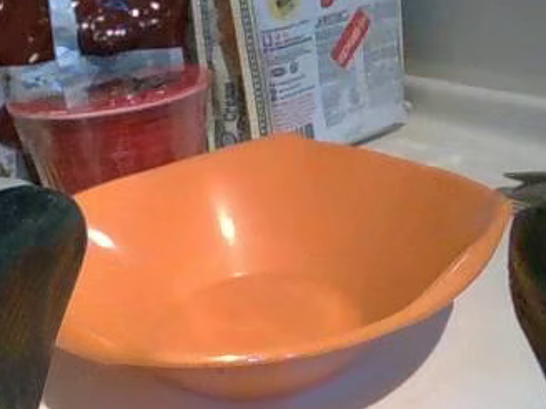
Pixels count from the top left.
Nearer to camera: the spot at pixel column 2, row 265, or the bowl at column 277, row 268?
the spot at pixel column 2, row 265
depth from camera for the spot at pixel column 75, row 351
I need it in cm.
about 20.8 cm
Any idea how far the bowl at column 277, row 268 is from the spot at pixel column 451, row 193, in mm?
about 95 mm
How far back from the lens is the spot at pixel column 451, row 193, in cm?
about 29.5 cm
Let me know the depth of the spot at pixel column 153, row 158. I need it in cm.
about 39.7 cm
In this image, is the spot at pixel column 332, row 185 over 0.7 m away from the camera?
no
